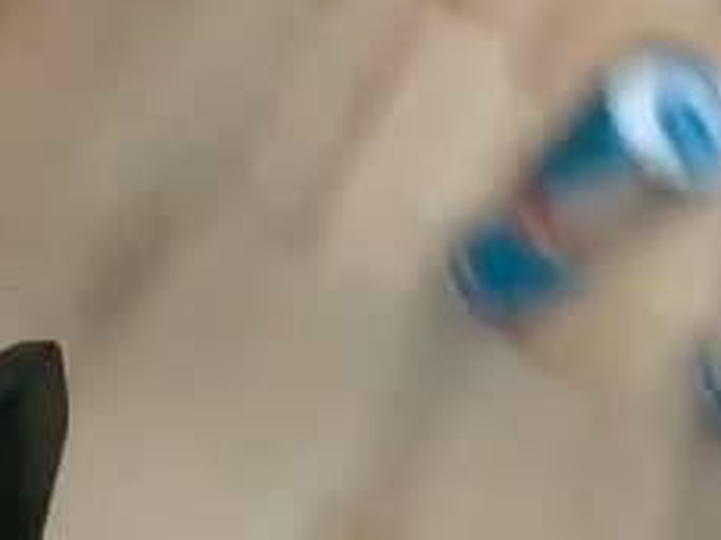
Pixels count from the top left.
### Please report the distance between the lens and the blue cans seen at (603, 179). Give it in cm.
33

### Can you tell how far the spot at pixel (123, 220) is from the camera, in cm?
39

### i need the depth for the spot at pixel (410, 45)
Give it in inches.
18

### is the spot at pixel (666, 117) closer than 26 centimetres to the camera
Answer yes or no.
no

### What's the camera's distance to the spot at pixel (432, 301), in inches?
17

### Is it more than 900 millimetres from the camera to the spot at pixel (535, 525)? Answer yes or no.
no

